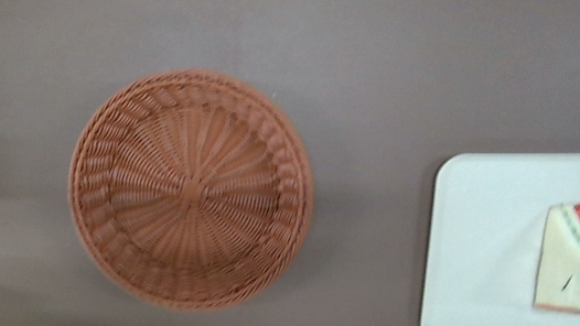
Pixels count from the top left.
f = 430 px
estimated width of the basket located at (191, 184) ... 287 mm
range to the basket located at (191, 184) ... 550 mm
